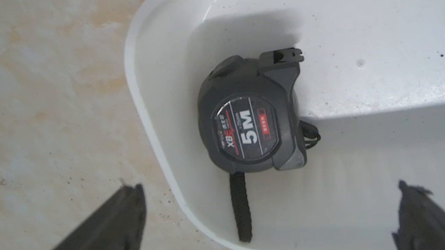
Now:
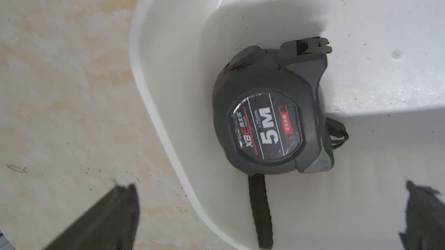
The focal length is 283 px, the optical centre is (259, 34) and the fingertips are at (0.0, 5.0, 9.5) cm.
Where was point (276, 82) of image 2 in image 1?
[255, 87]
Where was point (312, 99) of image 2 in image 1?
[287, 103]
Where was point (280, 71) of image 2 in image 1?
[259, 78]
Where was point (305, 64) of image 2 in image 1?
[280, 71]
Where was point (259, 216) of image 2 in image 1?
[239, 213]
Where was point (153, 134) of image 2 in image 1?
[139, 139]
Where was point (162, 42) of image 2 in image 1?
[153, 51]
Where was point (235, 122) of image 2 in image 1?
[218, 124]
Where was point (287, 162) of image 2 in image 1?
[265, 160]
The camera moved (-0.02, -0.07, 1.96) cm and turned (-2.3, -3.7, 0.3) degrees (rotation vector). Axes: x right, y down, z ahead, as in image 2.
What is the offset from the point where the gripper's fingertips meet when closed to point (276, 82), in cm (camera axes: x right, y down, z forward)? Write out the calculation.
In image 1: (255, 87)
Lens distortion: small
Without the rotation = (255, 87) rotated by (2.3, 3.7, -0.3) degrees = (274, 75)
Parallax in y = 75 - 82 = -7 px, too small to triangulate
Depth by eye ≈ 14.5 cm
Right of the camera ≈ 0.9 cm
Down from the camera ≈ 2.3 cm
Offset = (right, down, depth) - fingertips = (0.9, 2.3, 14.5) - (0.0, 5.0, 9.5) = (0.9, -2.7, 5.0) cm
Would closing now pinch that exact spot? no
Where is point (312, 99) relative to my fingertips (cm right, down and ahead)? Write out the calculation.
In image 1: (287, 103)
Lens distortion: small
Without the rotation = (287, 103) rotated by (2.3, 3.7, -0.3) degrees = (306, 91)
Parallax in y = 91 - 99 = -8 px, too small to triangulate
Depth by eye ≈ 14.4 cm
Right of the camera ≈ 2.7 cm
Down from the camera ≈ 3.1 cm
Offset = (right, down, depth) - fingertips = (2.7, 3.1, 14.4) - (0.0, 5.0, 9.5) = (2.7, -1.9, 4.9) cm
Would closing now pinch that exact spot? no
